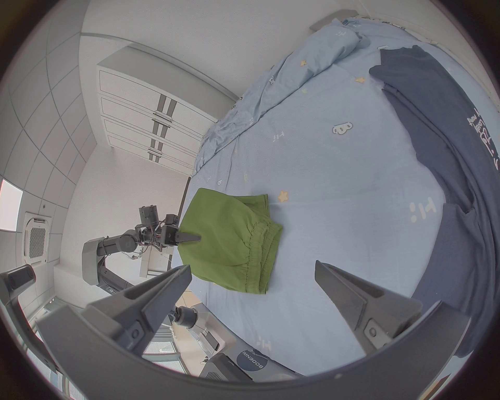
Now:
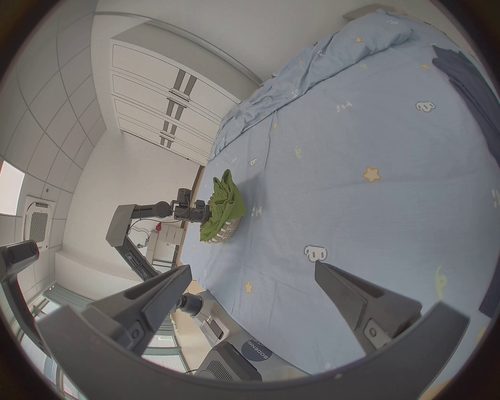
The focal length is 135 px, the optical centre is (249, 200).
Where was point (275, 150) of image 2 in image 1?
[233, 173]
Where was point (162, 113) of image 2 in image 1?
[148, 132]
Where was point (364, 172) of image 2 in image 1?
[278, 194]
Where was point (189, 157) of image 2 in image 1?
[176, 170]
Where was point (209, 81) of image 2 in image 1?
[188, 104]
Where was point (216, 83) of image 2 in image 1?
[194, 105]
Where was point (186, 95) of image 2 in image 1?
[169, 116]
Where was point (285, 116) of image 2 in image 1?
[243, 142]
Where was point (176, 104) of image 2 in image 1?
[160, 124]
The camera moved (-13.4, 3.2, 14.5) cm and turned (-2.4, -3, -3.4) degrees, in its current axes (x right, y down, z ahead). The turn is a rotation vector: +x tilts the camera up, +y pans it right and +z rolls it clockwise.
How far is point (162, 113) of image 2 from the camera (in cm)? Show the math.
Match in image 1: (148, 132)
Lens distortion: too large to triangulate
Depth ~ 130.7 cm
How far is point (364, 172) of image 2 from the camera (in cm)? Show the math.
Match in image 1: (278, 194)
Lens distortion: too large to triangulate
Depth ~ 22.4 cm
